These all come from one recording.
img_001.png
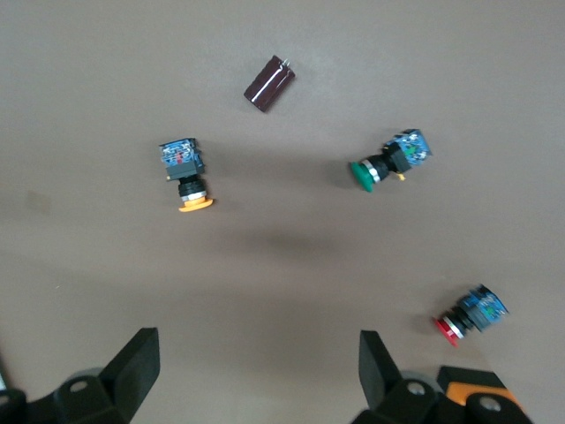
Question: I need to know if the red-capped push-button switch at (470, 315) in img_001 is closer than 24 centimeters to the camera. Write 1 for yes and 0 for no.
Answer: 0

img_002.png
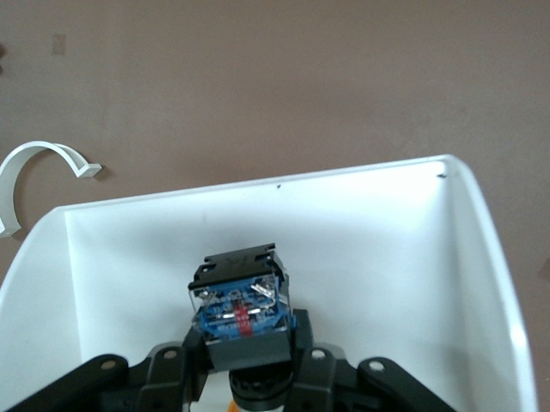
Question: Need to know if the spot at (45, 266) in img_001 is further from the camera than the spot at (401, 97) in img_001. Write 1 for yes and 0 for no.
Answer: 1

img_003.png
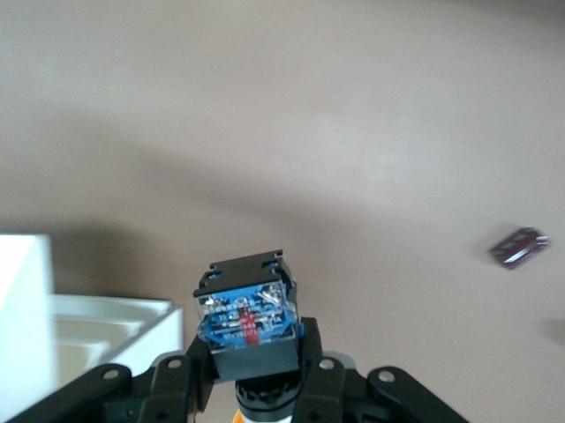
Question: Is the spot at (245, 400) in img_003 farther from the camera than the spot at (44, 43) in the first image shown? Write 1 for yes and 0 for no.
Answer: 0

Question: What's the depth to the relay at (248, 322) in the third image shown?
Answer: ~13.0 centimeters.

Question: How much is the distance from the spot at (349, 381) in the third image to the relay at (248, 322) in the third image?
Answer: ~4.2 centimeters.

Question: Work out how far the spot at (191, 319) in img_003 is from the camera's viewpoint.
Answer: ~49.5 centimeters.

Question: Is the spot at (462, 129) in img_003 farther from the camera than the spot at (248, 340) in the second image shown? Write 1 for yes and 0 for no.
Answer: 1

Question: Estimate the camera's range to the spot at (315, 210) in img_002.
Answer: ~18.9 centimeters.

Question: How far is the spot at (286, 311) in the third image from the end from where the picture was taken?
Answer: ~44.5 centimeters.

